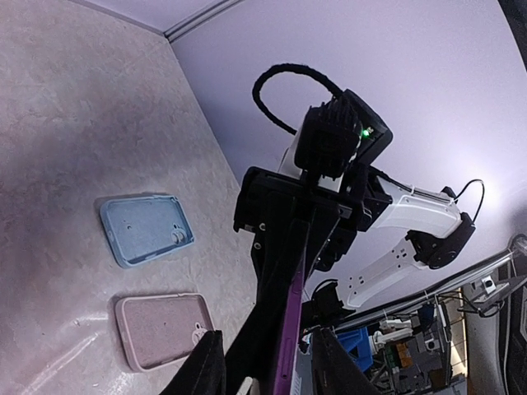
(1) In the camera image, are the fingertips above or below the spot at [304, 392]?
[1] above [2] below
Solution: 1
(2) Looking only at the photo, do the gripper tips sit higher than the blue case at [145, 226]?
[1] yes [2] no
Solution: 2
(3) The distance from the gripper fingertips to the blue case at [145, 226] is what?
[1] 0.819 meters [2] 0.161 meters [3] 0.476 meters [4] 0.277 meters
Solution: 4
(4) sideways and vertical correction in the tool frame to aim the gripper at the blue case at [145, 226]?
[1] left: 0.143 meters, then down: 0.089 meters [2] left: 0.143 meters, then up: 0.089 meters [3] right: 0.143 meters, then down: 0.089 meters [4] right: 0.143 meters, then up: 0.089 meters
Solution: 1
